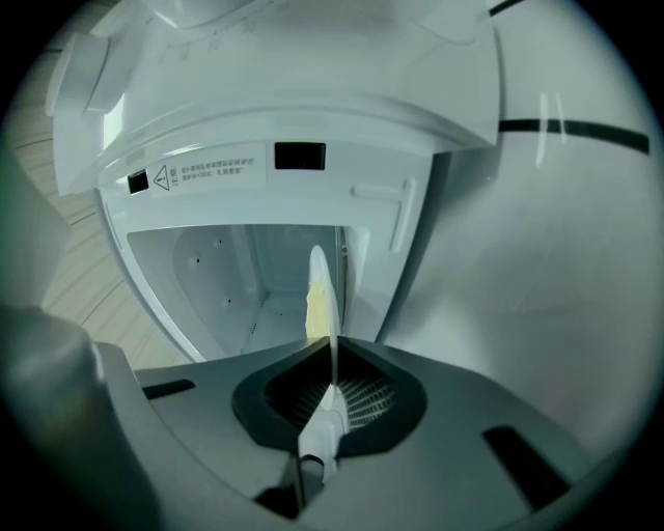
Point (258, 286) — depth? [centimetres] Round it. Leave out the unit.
38
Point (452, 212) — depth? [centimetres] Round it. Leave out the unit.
7
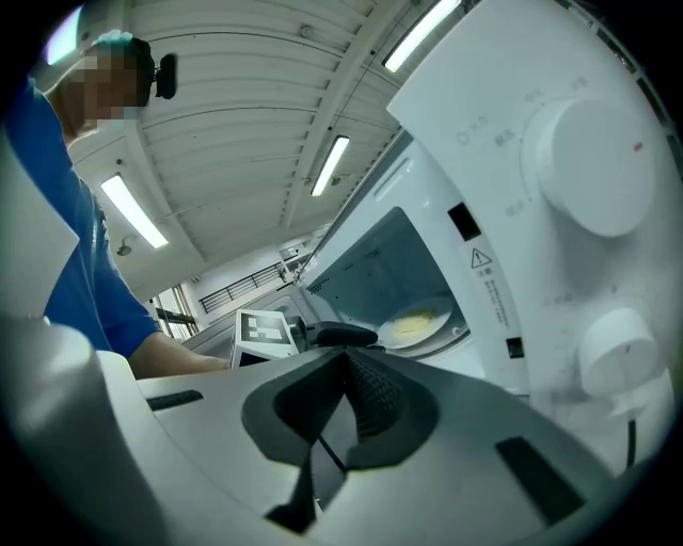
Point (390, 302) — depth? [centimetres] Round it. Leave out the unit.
45
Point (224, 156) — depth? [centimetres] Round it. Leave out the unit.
137
